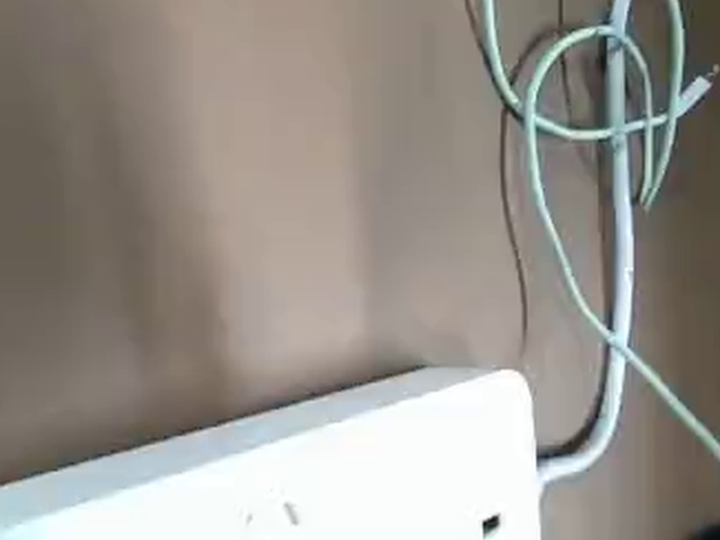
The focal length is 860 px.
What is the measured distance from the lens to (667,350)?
0.431 m

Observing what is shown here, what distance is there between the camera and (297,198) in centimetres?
22.5

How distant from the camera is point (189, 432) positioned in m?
0.190

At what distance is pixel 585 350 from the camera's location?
1.169 feet

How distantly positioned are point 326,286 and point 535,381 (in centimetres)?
12.1

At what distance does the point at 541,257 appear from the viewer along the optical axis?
330 millimetres

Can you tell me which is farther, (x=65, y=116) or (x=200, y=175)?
(x=200, y=175)

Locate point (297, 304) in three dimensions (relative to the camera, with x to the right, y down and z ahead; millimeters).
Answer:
(-16, 9, 222)

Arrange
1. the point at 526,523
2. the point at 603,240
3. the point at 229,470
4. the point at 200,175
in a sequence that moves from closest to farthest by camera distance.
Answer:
the point at 229,470 → the point at 200,175 → the point at 526,523 → the point at 603,240

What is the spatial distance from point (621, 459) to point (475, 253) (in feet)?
0.476

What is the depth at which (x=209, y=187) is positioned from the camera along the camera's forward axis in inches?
7.89

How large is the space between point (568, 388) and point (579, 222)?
6.7 cm

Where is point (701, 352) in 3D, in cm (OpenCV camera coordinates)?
(17.9, 4.5, 46.9)

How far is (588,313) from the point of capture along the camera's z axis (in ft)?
1.164

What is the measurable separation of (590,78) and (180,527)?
28.2 centimetres

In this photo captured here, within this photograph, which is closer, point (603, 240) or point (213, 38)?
point (213, 38)

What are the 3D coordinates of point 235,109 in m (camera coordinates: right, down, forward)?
(-0.030, -0.038, 0.209)

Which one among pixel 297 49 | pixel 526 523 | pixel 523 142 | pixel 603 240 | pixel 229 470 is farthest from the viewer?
pixel 603 240

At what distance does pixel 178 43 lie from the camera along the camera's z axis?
0.196m

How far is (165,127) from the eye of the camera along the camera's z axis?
7.53 inches

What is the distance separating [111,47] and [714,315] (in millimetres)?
398

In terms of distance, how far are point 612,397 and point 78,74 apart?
0.868 feet

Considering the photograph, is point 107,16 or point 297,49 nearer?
point 107,16
